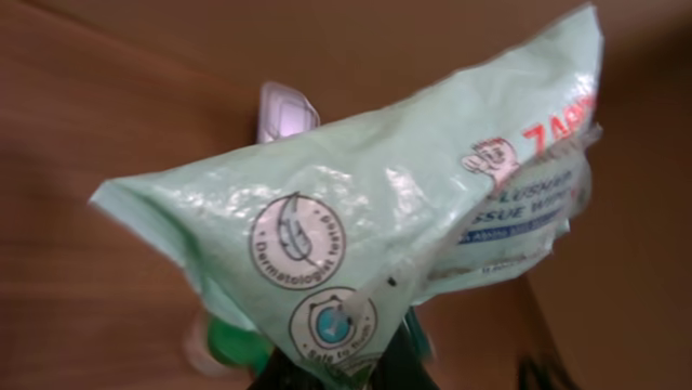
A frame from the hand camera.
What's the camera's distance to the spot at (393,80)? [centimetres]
64
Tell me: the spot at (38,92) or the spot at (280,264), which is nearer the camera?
spot at (280,264)
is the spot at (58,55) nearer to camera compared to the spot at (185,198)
No
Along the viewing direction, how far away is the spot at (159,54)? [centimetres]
54
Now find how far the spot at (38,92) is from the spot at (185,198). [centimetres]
51
